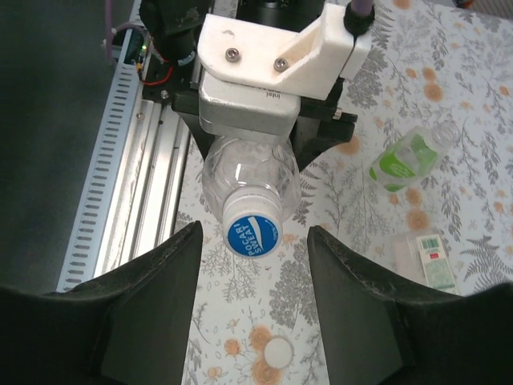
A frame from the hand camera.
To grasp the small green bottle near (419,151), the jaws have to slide right.
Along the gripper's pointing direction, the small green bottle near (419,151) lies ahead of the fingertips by 22 cm.
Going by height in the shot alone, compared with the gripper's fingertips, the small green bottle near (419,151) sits higher.
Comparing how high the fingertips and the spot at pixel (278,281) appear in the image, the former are higher.
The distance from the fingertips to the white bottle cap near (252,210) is 1 cm.
